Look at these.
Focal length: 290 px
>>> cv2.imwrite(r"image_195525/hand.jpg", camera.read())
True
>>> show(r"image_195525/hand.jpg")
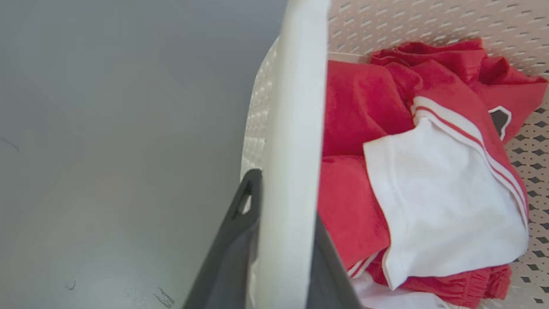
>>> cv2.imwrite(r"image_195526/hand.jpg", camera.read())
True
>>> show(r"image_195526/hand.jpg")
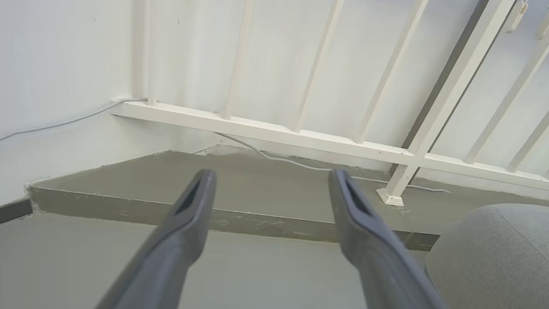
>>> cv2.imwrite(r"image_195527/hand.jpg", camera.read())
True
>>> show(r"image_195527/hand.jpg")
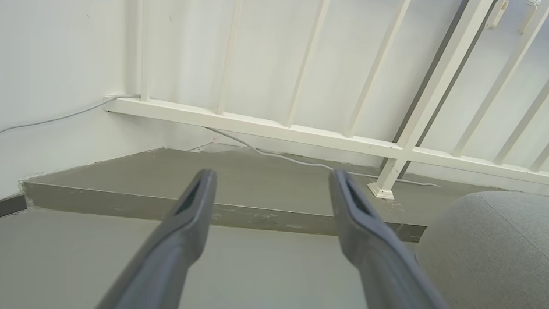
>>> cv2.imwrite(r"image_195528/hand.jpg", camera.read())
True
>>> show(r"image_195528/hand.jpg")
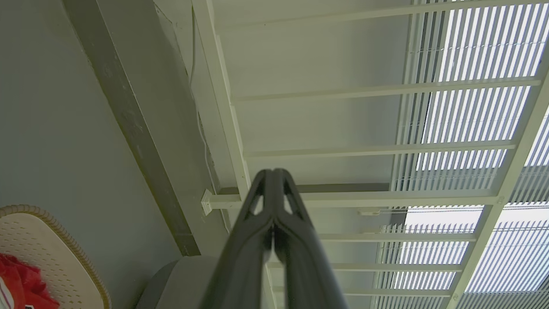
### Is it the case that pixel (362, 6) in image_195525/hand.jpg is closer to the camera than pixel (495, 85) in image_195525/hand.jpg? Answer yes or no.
Yes

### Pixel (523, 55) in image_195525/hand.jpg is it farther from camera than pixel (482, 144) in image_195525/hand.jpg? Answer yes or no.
Yes

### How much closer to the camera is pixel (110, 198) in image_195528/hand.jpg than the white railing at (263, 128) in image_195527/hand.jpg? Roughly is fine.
12 cm

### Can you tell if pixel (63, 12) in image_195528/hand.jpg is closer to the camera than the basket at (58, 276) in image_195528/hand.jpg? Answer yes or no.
No

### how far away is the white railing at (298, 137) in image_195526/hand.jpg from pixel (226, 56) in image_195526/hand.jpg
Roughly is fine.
34 cm

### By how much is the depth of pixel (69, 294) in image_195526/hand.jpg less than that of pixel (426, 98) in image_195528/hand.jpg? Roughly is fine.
36 cm

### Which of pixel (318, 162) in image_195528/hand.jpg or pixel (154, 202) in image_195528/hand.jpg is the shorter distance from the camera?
Pixel (154, 202) in image_195528/hand.jpg

